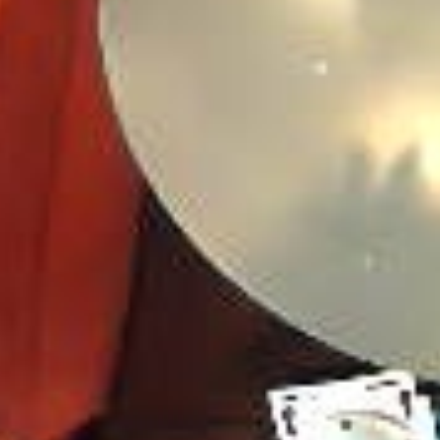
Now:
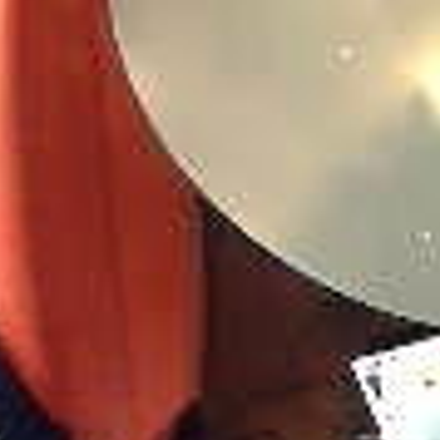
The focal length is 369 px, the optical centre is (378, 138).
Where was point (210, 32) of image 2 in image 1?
[193, 28]
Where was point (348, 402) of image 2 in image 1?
out of view
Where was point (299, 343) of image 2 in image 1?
[215, 378]
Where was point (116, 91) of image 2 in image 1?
[87, 73]
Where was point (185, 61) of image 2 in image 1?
[161, 51]
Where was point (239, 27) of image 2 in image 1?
[223, 29]
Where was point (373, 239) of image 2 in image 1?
[313, 264]
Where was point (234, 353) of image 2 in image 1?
[148, 373]
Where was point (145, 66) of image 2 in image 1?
[121, 48]
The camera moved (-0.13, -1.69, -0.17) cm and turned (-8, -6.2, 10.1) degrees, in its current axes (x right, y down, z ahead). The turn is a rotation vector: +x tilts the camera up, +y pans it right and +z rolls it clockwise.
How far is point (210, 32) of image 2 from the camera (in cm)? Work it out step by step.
Same point in image 1: (193, 28)
Lens distortion: too large to triangulate
Depth ≈ 29.2 cm
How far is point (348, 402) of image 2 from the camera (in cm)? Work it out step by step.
Same point in image 1: out of view, so can't triangulate
Depth ≈ 97.0 cm
